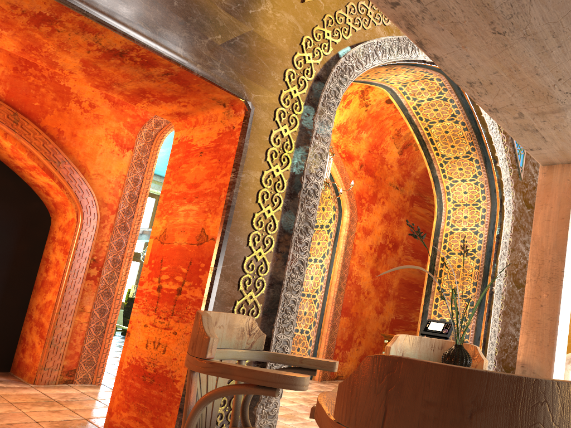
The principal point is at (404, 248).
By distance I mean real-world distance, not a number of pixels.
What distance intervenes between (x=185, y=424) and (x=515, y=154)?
6659mm

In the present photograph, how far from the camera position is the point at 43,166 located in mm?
5255

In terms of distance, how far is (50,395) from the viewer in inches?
192

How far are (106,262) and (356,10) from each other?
163 inches

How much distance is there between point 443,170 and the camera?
7.43 meters

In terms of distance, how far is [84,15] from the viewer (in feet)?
9.06

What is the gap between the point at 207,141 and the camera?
3908 mm

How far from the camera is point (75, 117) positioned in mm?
5476

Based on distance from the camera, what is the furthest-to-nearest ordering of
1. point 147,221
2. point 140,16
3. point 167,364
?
point 147,221 > point 167,364 > point 140,16

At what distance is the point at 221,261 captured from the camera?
11.4 feet

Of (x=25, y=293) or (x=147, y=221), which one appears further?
(x=147, y=221)

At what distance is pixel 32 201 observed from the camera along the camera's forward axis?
19.2 ft

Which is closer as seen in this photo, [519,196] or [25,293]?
[25,293]

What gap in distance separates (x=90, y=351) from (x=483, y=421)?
243 inches

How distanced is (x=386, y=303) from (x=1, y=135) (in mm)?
6900

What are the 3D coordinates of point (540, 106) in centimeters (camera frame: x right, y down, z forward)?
(73, -75, 252)

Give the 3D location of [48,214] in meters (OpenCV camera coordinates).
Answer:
(-4.43, -0.42, 5.98)

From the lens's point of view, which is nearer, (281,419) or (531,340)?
(531,340)

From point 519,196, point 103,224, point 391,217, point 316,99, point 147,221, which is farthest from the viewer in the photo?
point 147,221

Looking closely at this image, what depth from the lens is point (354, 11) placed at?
451 centimetres

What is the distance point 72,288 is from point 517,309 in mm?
6168

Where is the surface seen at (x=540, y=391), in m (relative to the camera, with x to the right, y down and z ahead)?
(0.28, 0.28, 0.92)

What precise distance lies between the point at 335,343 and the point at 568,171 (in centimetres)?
659
